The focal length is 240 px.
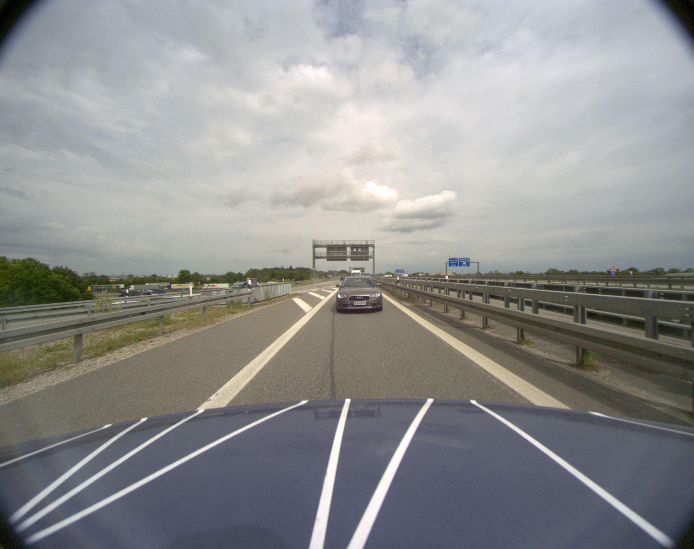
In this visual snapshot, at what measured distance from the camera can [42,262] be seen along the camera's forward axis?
69.7m

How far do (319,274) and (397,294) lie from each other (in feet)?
157

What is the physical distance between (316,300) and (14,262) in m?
108

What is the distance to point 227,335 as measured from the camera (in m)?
6.97

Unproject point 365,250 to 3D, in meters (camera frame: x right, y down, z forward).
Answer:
(4.49, -6.99, 63.43)

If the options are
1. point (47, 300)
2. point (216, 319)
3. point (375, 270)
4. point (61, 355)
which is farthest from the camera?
point (47, 300)

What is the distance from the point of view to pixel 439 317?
917 cm

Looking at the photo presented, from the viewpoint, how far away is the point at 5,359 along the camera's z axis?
3.54 meters

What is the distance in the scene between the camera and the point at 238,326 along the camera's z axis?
8120 millimetres

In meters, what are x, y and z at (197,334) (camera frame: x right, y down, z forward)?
(-4.56, 1.73, 7.39)

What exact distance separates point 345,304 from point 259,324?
12.9ft

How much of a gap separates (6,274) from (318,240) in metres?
83.9

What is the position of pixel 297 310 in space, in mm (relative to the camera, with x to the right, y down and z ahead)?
(-2438, 1572, 11725)

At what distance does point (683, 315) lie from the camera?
3.36 m

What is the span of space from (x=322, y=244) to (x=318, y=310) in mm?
52668

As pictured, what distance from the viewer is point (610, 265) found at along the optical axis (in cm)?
4722

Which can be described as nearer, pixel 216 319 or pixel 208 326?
pixel 208 326

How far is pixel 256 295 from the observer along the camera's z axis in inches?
518

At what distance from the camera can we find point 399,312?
10449 mm

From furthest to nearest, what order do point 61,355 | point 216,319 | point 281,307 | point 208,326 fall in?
point 281,307
point 216,319
point 208,326
point 61,355

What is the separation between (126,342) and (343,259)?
190 feet

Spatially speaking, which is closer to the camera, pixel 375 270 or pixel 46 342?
pixel 46 342

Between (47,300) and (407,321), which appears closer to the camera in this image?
(407,321)
